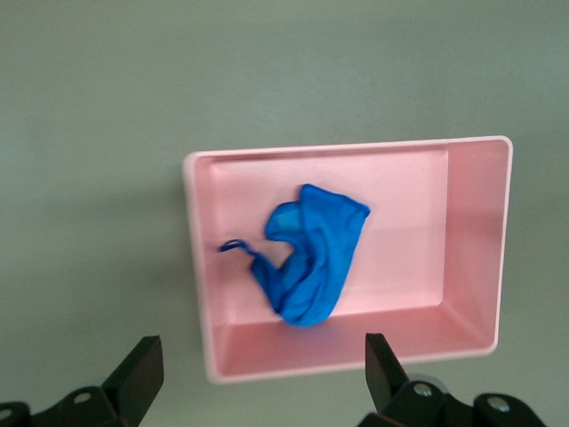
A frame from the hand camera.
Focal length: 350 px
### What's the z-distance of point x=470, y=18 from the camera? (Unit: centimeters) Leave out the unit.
40.0

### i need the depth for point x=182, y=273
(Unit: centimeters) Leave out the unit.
43.8

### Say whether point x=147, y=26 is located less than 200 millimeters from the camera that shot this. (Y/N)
N

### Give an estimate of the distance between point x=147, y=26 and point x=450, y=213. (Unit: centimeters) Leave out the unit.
42.4

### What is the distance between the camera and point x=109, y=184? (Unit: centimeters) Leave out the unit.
40.7

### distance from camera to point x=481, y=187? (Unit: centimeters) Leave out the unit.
38.3

